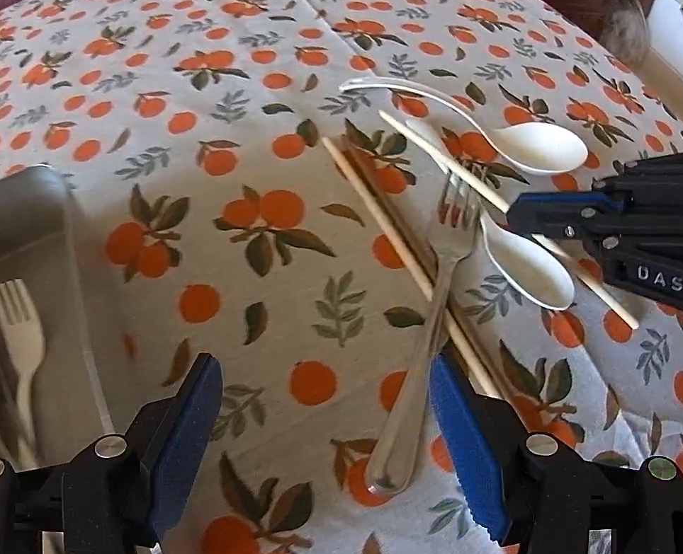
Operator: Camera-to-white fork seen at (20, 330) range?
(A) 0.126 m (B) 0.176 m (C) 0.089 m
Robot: B
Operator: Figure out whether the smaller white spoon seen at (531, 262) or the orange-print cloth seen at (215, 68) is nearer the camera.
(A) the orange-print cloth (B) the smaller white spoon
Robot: B
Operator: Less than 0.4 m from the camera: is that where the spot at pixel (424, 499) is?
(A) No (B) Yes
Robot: B
